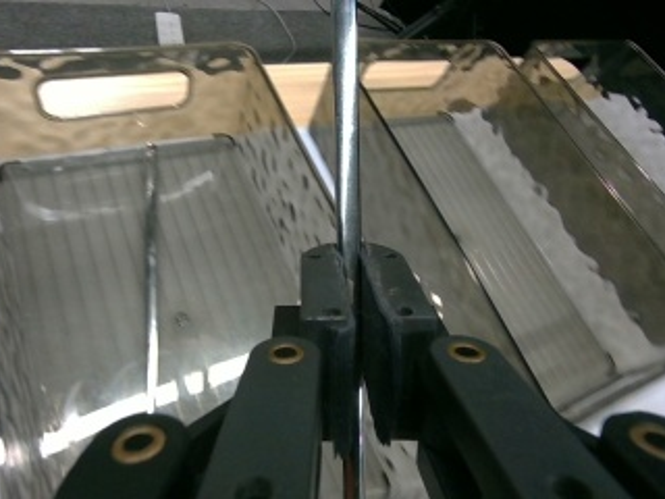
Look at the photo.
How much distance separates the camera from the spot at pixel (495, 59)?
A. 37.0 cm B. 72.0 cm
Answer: A
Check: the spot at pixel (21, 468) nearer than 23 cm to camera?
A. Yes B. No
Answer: A
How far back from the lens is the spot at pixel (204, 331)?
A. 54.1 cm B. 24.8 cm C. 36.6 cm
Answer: B
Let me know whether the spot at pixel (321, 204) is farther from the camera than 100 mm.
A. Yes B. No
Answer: A
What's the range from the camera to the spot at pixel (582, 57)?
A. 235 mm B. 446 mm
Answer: B
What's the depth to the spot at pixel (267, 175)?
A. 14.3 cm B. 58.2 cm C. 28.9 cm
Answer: C
